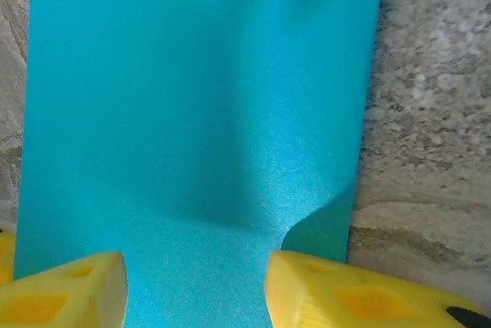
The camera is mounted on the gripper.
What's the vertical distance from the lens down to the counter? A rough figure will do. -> The lens's height over the counter is 7 cm.
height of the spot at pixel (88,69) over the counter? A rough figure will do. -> Relative to the counter, the height of the spot at pixel (88,69) is 0 cm.
